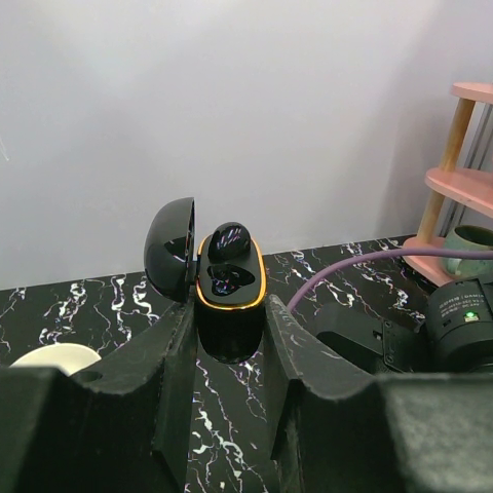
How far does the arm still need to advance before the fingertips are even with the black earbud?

approx. 1.6 cm

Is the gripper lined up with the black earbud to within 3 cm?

yes

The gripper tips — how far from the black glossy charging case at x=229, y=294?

approx. 2.3 cm

